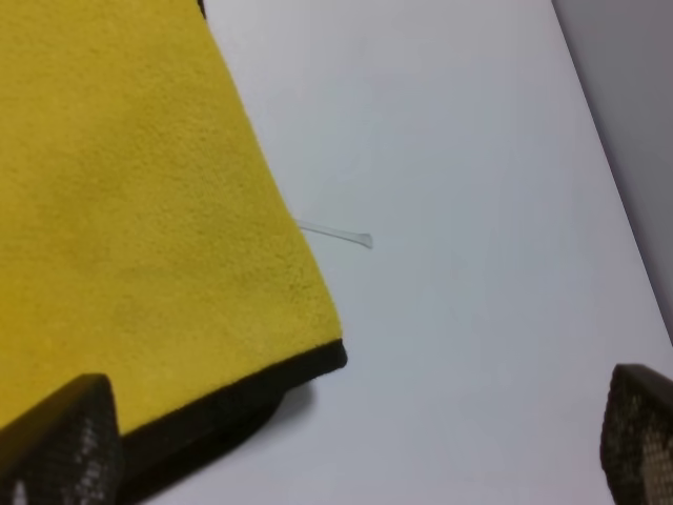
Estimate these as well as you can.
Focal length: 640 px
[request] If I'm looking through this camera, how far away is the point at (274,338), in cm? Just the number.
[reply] 20.5
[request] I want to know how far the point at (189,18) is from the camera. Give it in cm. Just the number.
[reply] 22.6
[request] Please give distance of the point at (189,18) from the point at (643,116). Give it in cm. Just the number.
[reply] 27.3
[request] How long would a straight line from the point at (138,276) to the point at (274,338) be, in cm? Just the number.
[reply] 4.6
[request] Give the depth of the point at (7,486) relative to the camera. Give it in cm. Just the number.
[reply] 7.8
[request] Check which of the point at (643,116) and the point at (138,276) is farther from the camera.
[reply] point at (643,116)
